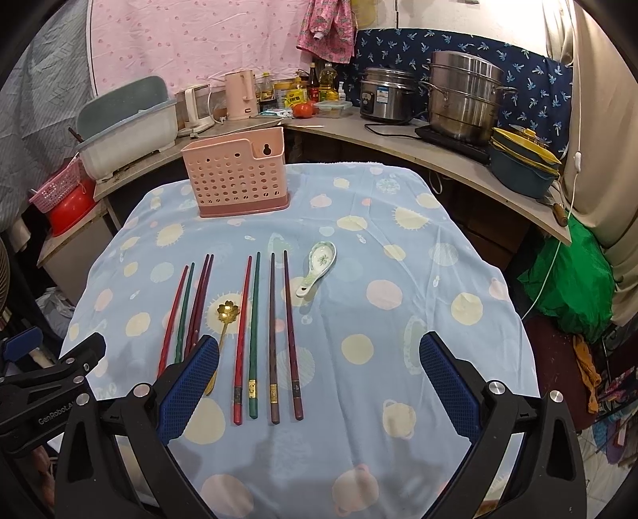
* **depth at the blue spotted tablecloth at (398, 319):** 0.279 metres
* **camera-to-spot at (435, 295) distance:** 0.299 metres
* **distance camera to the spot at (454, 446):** 0.164 metres
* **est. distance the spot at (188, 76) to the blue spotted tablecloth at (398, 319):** 1.249 metres
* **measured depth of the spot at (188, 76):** 0.744 metres
